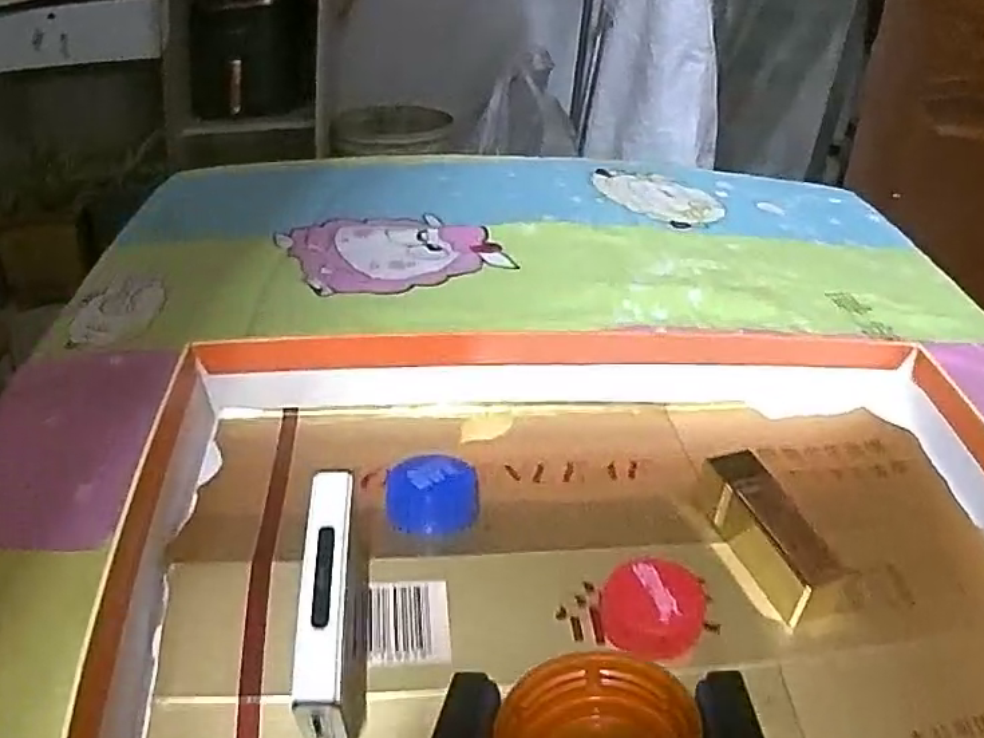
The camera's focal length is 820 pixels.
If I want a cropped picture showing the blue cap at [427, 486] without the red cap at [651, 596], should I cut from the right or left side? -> right
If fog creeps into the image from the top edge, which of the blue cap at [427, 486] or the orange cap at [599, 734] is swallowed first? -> the blue cap
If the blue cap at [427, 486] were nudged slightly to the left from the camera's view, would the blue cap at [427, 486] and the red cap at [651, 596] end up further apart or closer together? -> further apart
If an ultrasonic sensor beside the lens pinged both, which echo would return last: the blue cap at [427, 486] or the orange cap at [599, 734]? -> the blue cap
